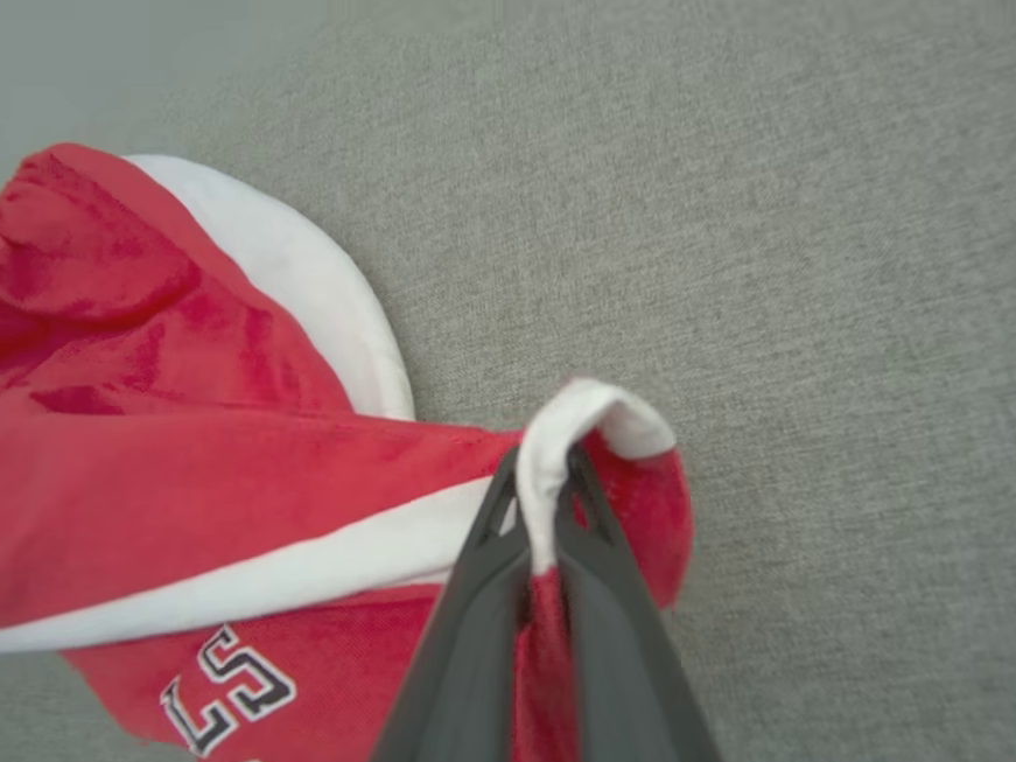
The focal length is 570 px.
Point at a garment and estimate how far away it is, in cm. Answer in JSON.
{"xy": [146, 493], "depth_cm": 12.2}
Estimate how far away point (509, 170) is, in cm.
17.7
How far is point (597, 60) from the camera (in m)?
0.18
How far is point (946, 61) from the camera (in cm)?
13.4
